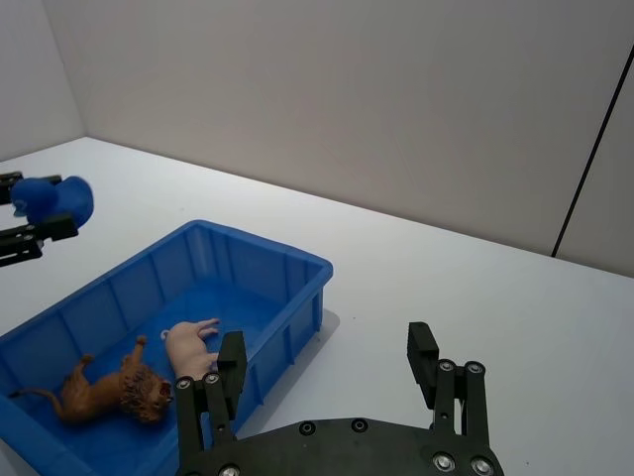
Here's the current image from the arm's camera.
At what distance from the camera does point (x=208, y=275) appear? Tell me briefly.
Point (x=208, y=275) lies at roughly 17.7 inches from the camera.
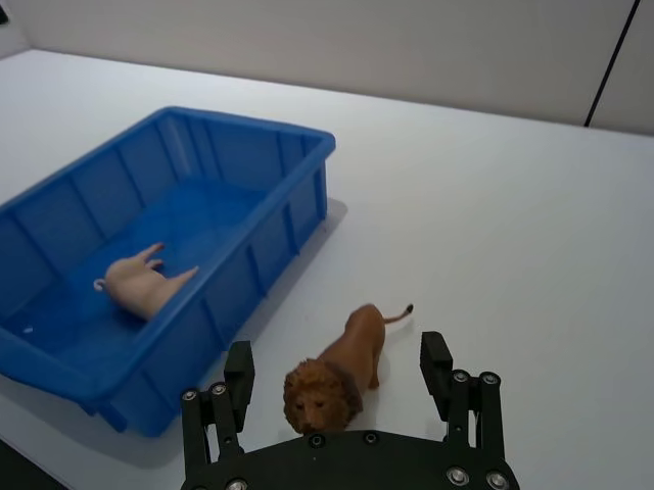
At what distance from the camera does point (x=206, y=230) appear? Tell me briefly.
Point (x=206, y=230) lies at roughly 13.5 inches from the camera.
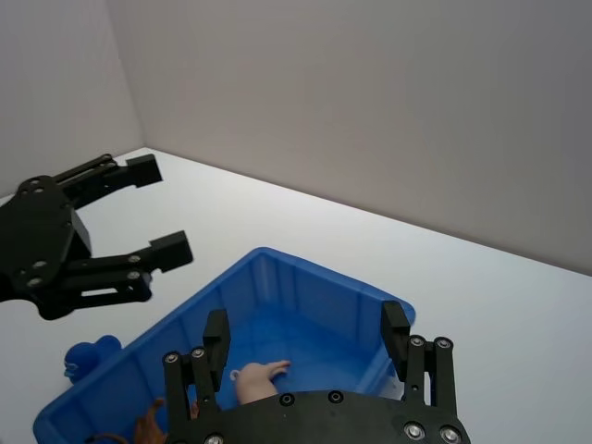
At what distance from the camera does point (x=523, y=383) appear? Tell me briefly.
Point (x=523, y=383) lies at roughly 12.6 inches from the camera.
